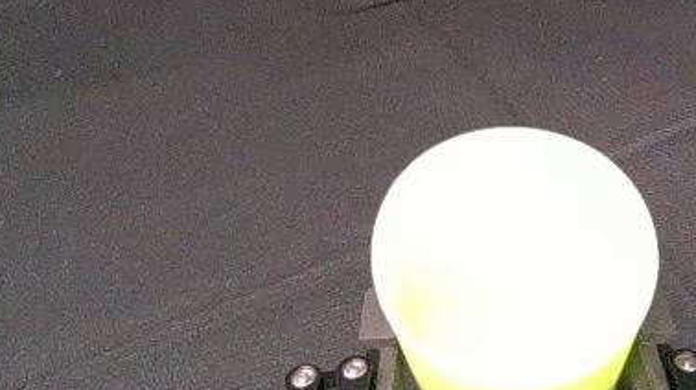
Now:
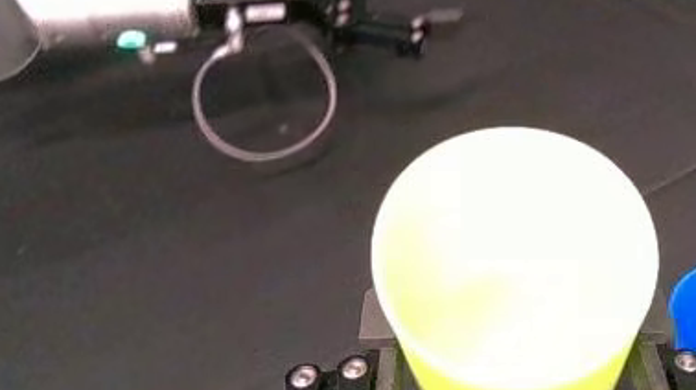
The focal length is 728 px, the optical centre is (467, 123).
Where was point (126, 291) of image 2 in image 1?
[175, 125]
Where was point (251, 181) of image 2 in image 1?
[335, 14]
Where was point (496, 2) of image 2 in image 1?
out of view
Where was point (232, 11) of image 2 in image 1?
out of view
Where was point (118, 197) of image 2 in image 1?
[177, 24]
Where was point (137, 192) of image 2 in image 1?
[199, 19]
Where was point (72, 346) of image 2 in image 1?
[106, 181]
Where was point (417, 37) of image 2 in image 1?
out of view
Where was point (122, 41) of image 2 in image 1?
out of view
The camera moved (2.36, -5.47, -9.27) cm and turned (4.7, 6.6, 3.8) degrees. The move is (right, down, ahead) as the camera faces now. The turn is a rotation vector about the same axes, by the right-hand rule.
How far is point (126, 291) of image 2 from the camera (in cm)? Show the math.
In image 1: (175, 125)
Lens distortion: small
Corrected for the turn = (175, 125) rotated by (-4.7, -6.6, -3.8) degrees = (74, 210)
Disparity in y = 210 - 291 = -81 px
Pixels from centre = 210 - 123 = 87 px
Depth = (focal length · move down - pixels from centre · move ahead) / disparity = (728 · (-5.47) - 87 · (-9.27)) / (-81) = (-3982.16 - (-806.49)) / (-81) = -3175.67 / (-81) = 39.2 cm
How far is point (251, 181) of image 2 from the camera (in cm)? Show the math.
In image 1: (335, 14)
Lens distortion: small
Corrected for the turn = (335, 14) rotated by (-4.7, -6.6, -3.8) degrees = (243, 84)
Disparity in y = 84 - 181 = -97 px
Pixels from centre = 84 - 123 = -39 px
Depth = (focal length · move down - pixels from centre · move ahead) / disparity = (728 · (-5.47) - (-39) · (-9.27)) / (-97) = (-3982.16 - 361.53) / (-97) = -4343.69 / (-97) = 44.8 cm
